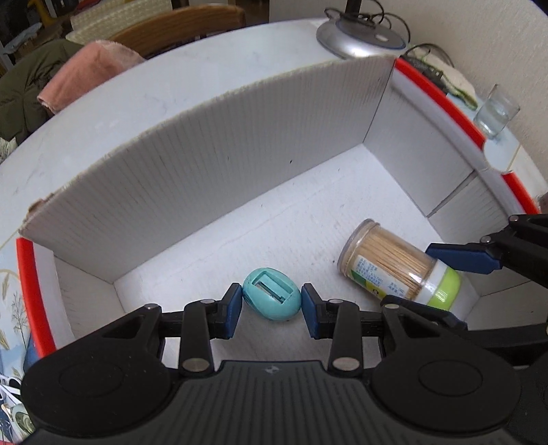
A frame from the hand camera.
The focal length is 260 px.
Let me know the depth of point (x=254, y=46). 33.0 cm
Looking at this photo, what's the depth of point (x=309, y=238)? 20.7 cm
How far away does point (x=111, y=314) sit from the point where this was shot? 15.5 cm
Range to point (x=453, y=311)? 18.1 cm
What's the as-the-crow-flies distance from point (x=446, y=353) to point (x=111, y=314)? 19.8 cm
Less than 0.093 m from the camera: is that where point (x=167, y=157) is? No
